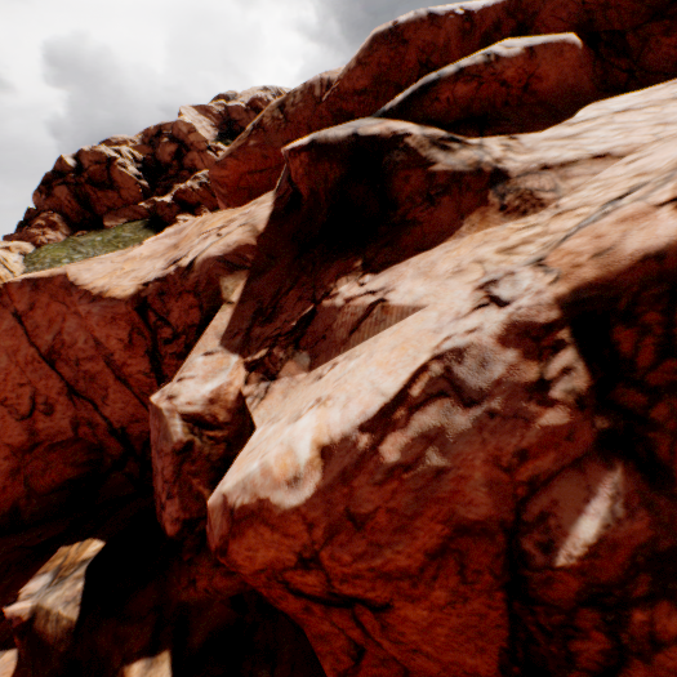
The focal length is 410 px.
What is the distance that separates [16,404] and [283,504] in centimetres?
2076

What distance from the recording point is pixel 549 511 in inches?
205

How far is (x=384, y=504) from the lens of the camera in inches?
227

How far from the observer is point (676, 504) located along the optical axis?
4696 millimetres

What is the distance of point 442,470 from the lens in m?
5.54

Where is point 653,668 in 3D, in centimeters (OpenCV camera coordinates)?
(346, 361, 457)

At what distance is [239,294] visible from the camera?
14.3m

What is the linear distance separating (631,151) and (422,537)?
921cm

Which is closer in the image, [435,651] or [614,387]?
[614,387]

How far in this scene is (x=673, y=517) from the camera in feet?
15.4

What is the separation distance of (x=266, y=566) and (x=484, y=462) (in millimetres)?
3790

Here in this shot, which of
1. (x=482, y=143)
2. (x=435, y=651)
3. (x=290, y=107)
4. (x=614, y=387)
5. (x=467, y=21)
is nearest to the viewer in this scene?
(x=614, y=387)

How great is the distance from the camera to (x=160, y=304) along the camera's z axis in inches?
644

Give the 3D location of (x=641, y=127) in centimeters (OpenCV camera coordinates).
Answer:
(736, -514, 938)

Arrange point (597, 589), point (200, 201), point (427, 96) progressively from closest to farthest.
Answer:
1. point (597, 589)
2. point (427, 96)
3. point (200, 201)

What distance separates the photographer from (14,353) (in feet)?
66.6

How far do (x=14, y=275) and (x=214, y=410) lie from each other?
5330 centimetres

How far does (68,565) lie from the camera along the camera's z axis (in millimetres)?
12143

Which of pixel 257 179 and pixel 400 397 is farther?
pixel 257 179

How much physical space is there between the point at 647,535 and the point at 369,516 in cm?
332

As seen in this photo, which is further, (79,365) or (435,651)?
(79,365)

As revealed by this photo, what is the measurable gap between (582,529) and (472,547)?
4.79ft

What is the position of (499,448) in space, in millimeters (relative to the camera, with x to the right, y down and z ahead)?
(2123, 1424, 5401)
